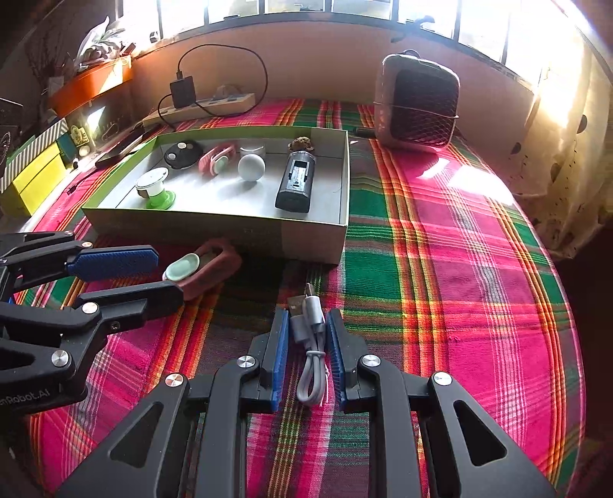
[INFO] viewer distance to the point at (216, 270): 13.2 centimeters
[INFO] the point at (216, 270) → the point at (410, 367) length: 12.4 centimeters
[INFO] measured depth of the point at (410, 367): 11.0 centimeters
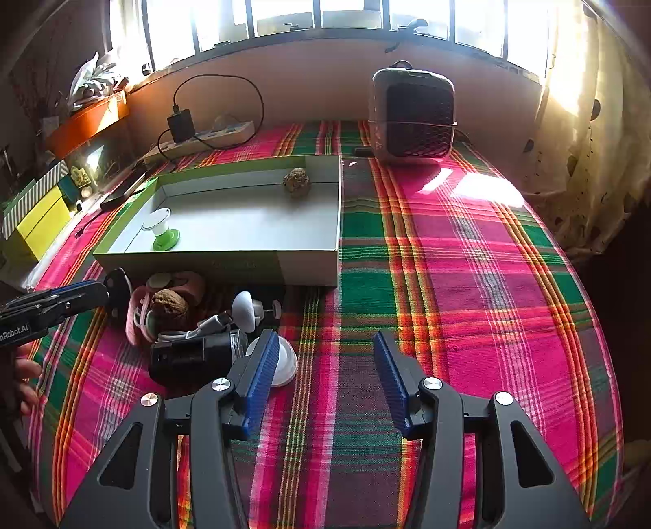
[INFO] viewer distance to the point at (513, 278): 17.0 centimeters
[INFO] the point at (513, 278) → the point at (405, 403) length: 17.3 centimeters
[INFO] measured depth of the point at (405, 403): 7.0 centimeters
